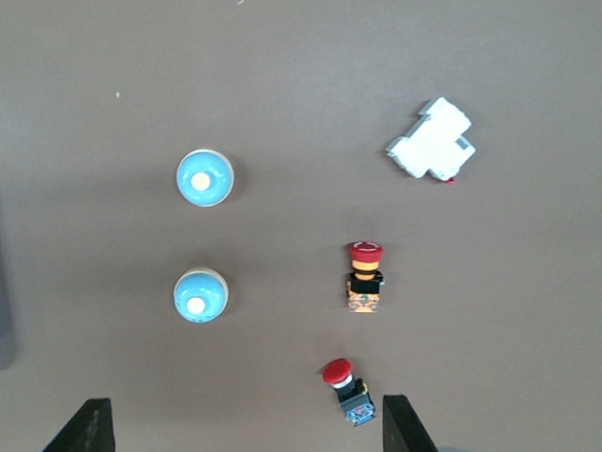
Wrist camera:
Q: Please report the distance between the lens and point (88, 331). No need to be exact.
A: 22 inches
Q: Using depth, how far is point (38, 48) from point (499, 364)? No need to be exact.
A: 26 inches
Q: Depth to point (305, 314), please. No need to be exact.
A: 22 inches
